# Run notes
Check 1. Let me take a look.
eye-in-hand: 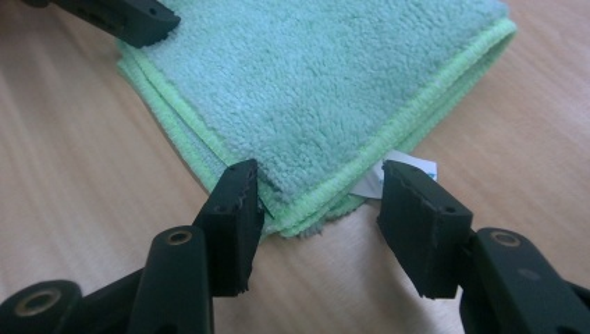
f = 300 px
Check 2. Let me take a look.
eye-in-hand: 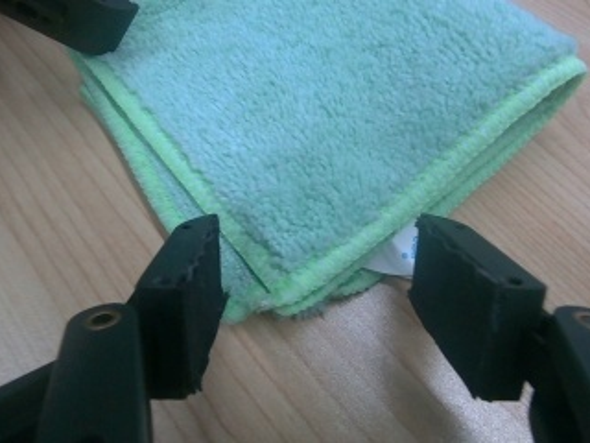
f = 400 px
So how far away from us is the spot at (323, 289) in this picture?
9.1 centimetres

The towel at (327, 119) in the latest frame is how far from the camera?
10.3 centimetres

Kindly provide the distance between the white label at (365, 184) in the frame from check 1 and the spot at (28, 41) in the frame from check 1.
18.5 centimetres

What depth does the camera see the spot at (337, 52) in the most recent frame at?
11.5 centimetres

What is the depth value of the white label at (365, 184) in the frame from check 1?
9.5 centimetres

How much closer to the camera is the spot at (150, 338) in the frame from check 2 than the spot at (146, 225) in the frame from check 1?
4.4 centimetres

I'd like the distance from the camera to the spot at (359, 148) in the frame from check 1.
9.5 centimetres

